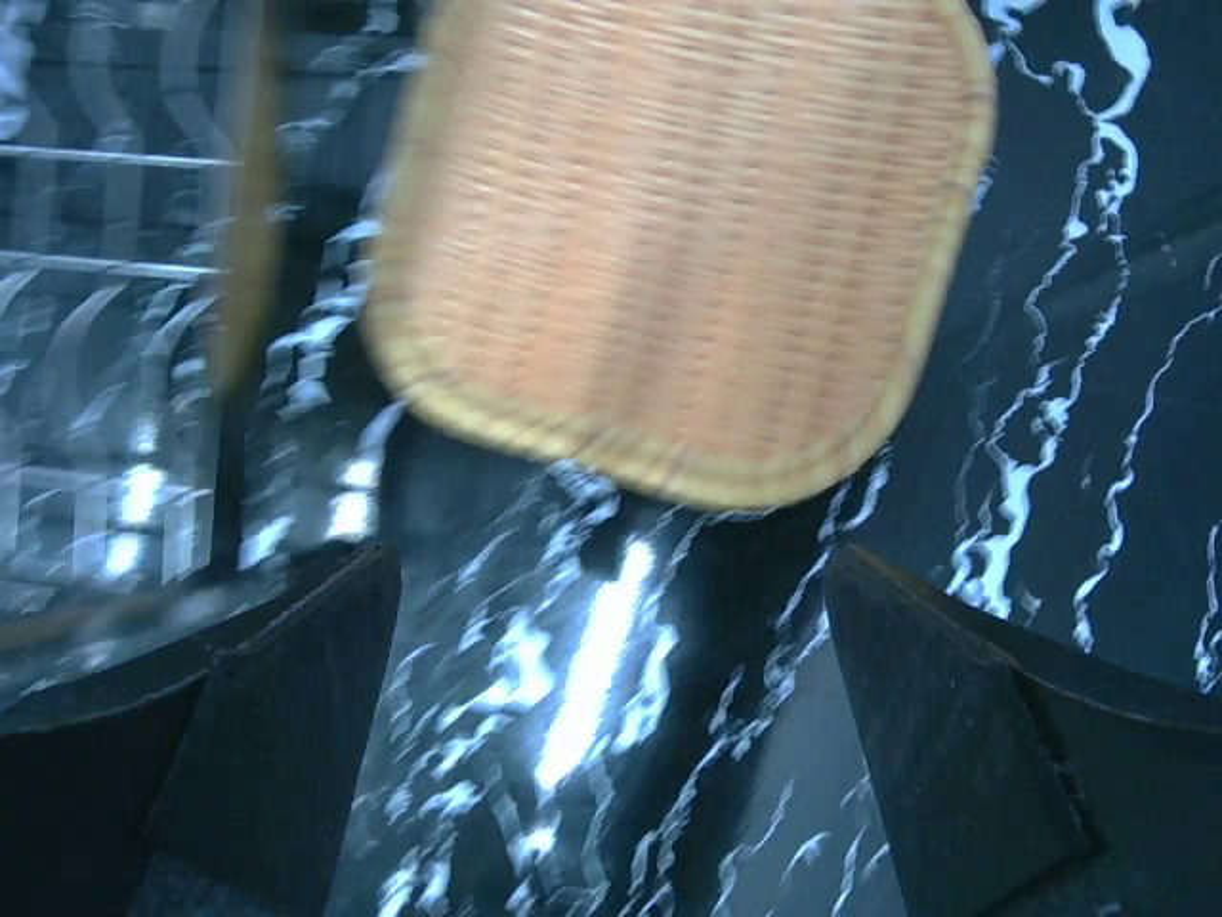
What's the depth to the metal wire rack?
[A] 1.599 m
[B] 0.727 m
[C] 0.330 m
[C] 0.330 m
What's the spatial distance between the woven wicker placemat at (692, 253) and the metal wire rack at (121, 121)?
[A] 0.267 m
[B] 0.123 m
[A] 0.267 m
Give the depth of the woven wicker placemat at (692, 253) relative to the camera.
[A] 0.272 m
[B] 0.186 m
[A] 0.272 m
